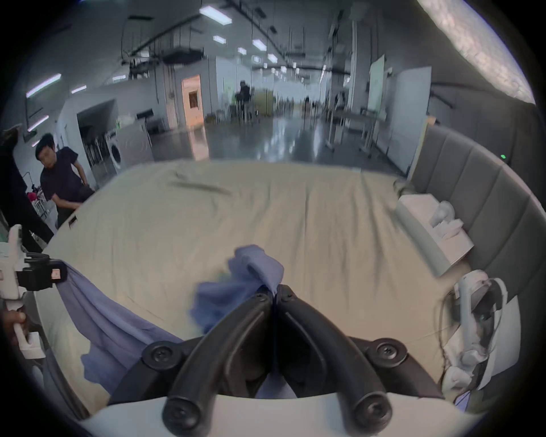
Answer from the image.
### What's the camera depth reading for point (290, 138)?
~326.0 centimetres.

### If I'm looking through this camera, how far away is point (326, 86)?
~443.3 centimetres.

### From where the camera stands, is point (412, 227) or point (332, 96) closer?
Point (412, 227).

### From the camera's viewpoint, is point (197, 308) closer in than point (320, 168)? Answer yes or no.
Yes.

### Determine the distance from point (326, 86) to point (395, 197).
~628.4 centimetres.

### Report the depth value at point (395, 197).
~54.8 centimetres.

